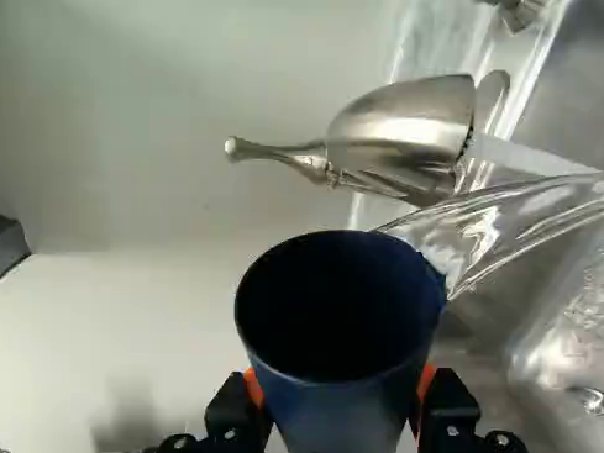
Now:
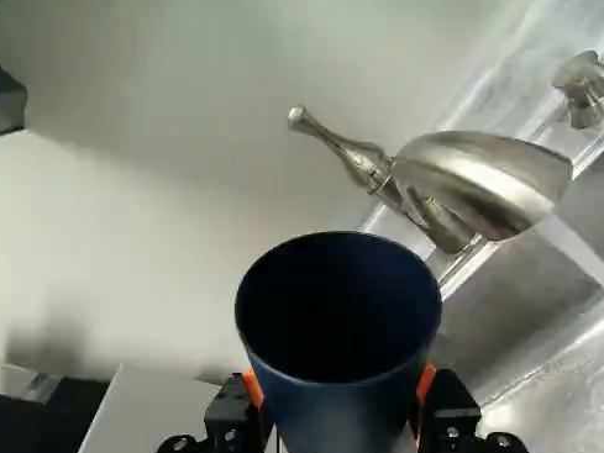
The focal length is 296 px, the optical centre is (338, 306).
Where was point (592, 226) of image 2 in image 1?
[577, 122]
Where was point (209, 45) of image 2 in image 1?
[145, 118]
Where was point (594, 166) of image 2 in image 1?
[550, 60]
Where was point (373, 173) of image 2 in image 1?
[327, 167]
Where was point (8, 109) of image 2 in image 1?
[9, 244]
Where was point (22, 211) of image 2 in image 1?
[60, 322]
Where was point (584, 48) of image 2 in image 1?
out of view
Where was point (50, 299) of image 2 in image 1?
[111, 386]
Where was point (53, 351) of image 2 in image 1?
[131, 428]
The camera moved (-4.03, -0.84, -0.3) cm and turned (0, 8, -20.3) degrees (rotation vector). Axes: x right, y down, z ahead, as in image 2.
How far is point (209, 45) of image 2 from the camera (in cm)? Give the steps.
Match in image 1: (145, 118)
Lens distortion: small
Corrected for the turn = (145, 118) rotated by (0, -8, 20.3) degrees = (170, 33)
Shift in x = 170 - 209 = -39 px
Pixels from centre = 170 - 338 = -168 px
Depth = (focal length * move right - pixels from centre * move ahead) / shift = (296 * (-4.03) - (-168) * (-0.3)) / (-39) = (-1192.88 - 50.4) / (-39) = -1243.28 / (-39) = 31.9 cm
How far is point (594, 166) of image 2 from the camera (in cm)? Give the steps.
Match in image 1: (550, 60)
Lens distortion: too large to triangulate
Estimated depth ≈ 31.2 cm
